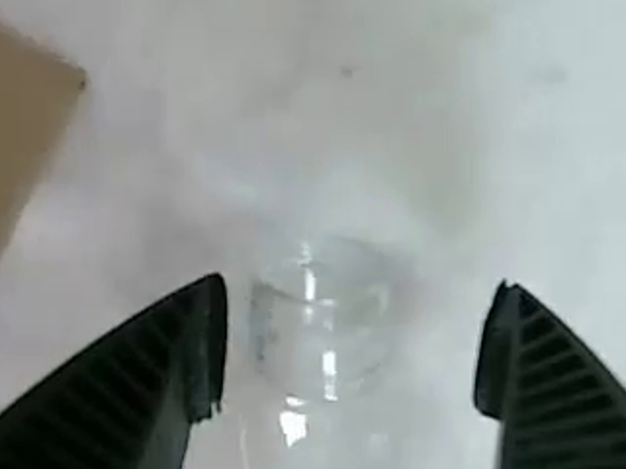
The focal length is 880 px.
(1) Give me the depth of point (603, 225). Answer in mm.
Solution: 129
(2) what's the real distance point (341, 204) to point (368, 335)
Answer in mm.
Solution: 22
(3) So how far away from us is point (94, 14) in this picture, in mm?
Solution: 115
